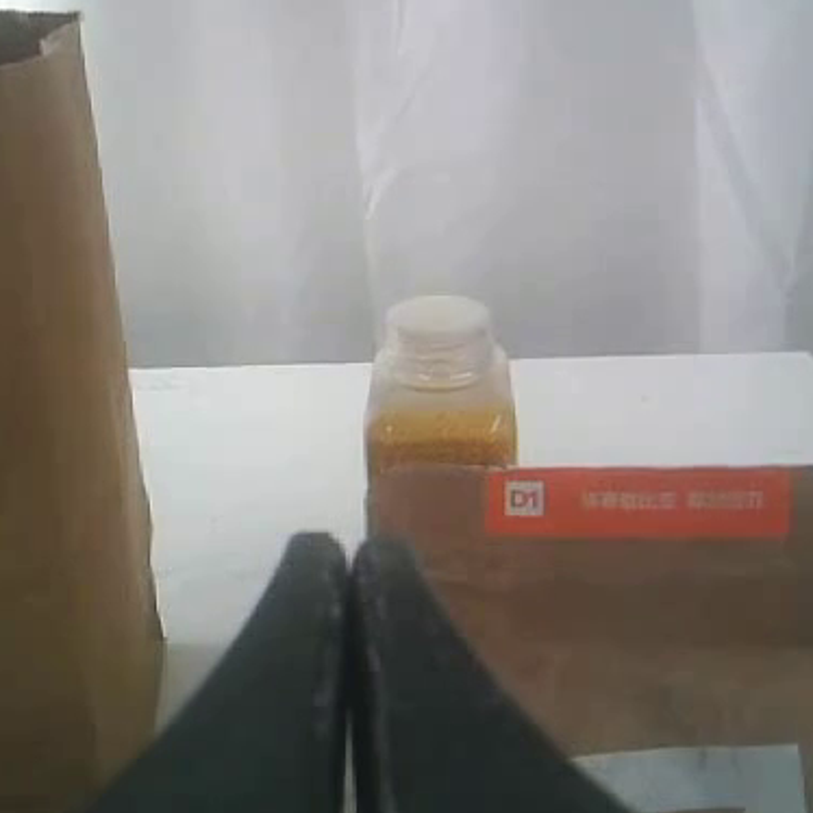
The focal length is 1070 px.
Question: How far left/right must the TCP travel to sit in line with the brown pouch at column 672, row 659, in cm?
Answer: Best guess: 7.3cm right.

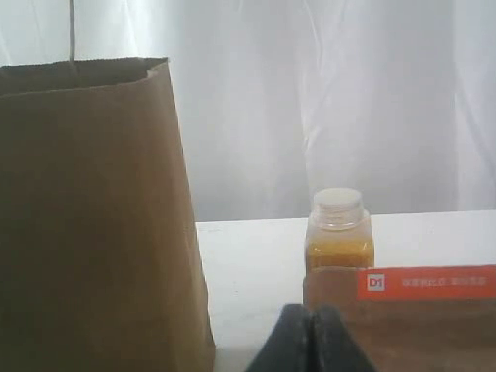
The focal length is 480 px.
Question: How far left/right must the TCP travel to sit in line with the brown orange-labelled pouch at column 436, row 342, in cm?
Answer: Best guess: 6.2cm right.

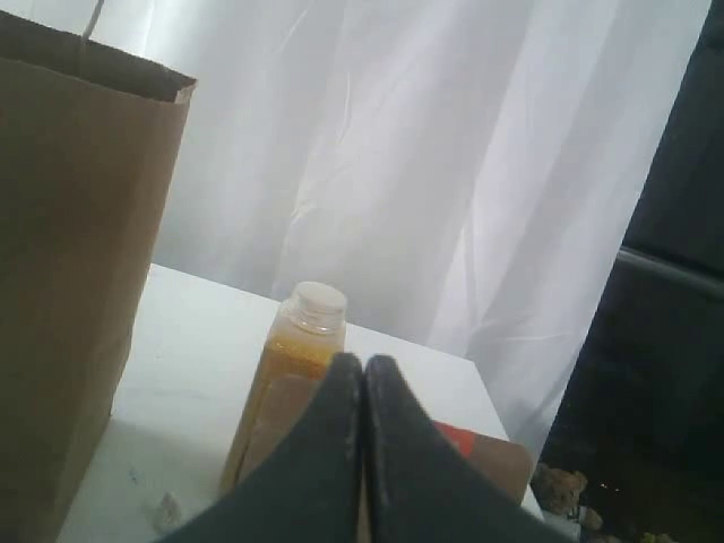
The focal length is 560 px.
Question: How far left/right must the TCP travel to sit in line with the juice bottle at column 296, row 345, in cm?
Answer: Best guess: 3.9cm left.

